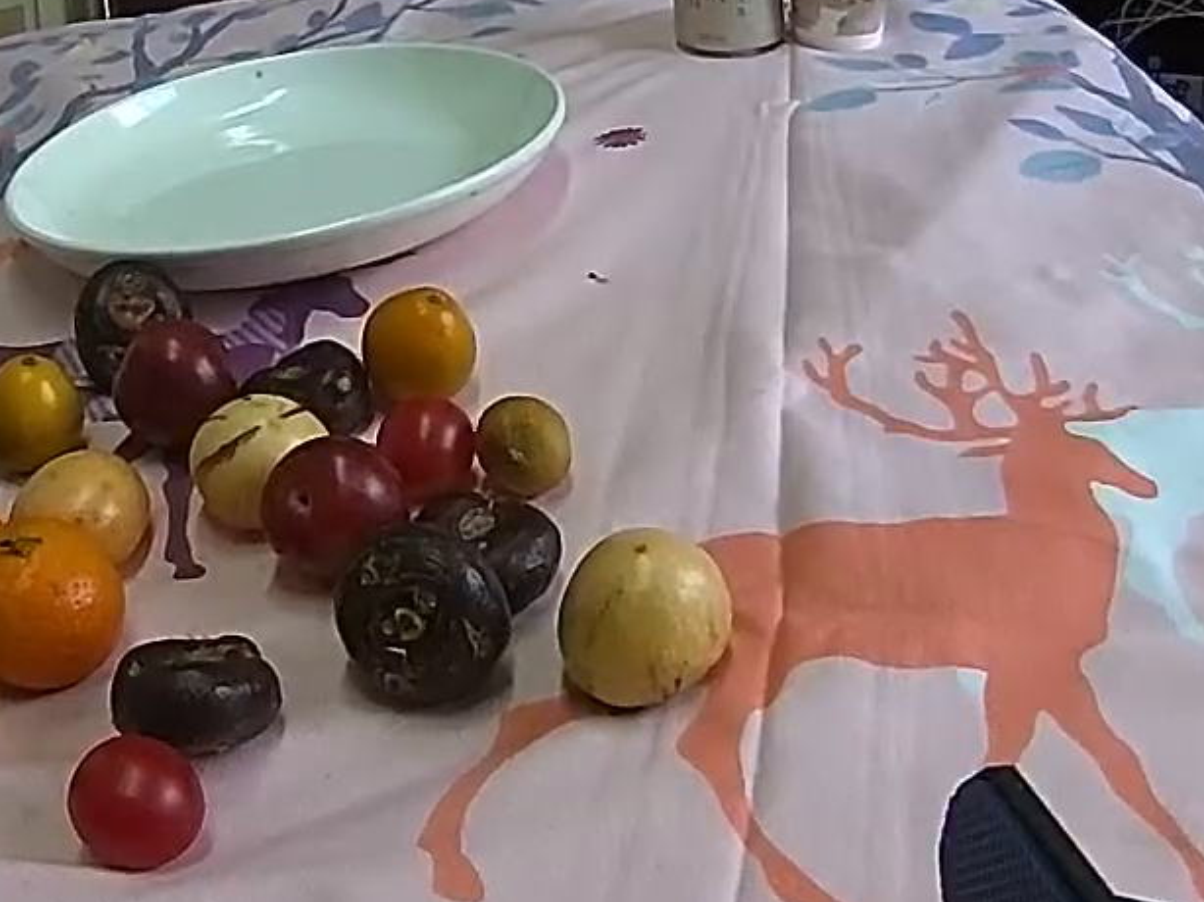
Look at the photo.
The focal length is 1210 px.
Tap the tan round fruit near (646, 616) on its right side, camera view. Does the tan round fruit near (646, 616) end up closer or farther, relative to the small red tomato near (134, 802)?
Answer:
closer
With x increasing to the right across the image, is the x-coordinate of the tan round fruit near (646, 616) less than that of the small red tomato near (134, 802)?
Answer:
no
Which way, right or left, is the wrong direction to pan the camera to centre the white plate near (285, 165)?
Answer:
right
